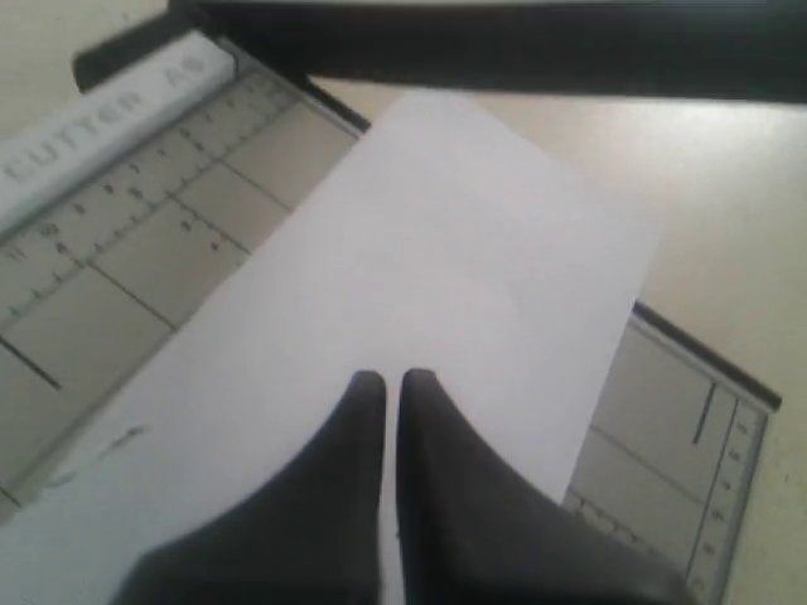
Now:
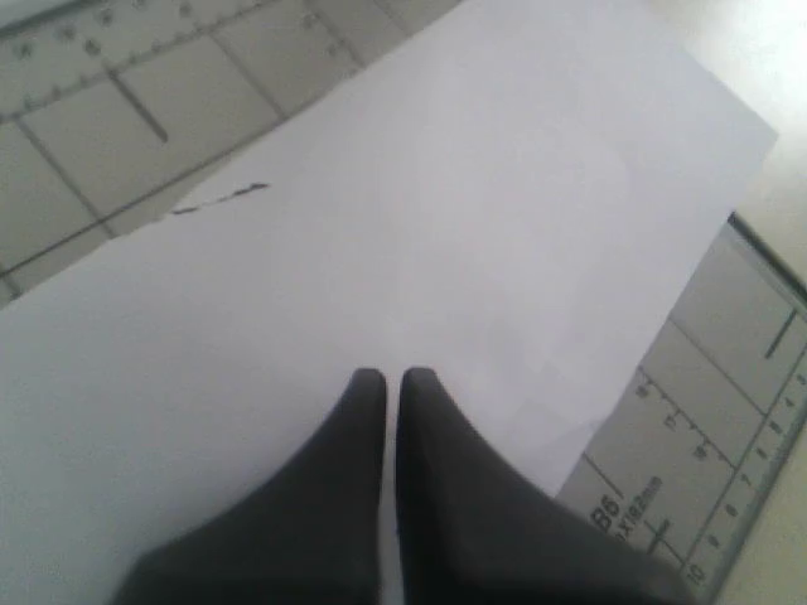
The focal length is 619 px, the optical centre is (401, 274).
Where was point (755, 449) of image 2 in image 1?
[702, 546]
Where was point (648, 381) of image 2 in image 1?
[581, 501]
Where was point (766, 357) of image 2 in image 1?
[694, 442]
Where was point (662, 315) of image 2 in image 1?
[583, 426]
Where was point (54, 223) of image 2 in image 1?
out of view
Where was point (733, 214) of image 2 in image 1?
[634, 301]
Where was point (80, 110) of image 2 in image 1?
out of view
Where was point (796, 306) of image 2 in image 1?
[714, 378]
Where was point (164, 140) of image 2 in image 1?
[57, 388]
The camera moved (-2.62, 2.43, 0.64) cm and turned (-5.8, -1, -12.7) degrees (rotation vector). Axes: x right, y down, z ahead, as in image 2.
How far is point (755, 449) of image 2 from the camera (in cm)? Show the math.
Same point in image 1: (702, 546)
Lens distortion: small
Without the rotation = (702, 546) rotated by (5.8, 1, 12.7) degrees = (644, 534)
Disparity in x = 644 - 755 = -111 px
Pixels from centre = 644 - 401 = 243 px
Depth = (focal length * move right - pixels from centre * move ahead) / disparity = (619 * (-2.62) - 243 * 0.64) / (-111) = (-1621.78 - 155.52) / (-111) = -1777.3 / (-111) = 16.0 cm
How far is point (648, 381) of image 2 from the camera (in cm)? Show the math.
Same point in image 1: (581, 501)
Lens distortion: small
Without the rotation = (581, 501) rotated by (5.8, 1, 12.7) degrees = (540, 467)
Disparity in x = 540 - 648 = -108 px
Pixels from centre = 540 - 401 = 139 px
Depth = (focal length * move right - pixels from centre * move ahead) / disparity = (619 * (-2.62) - 139 * 0.64) / (-108) = (-1621.78 - 88.96) / (-108) = -1710.74 / (-108) = 15.8 cm
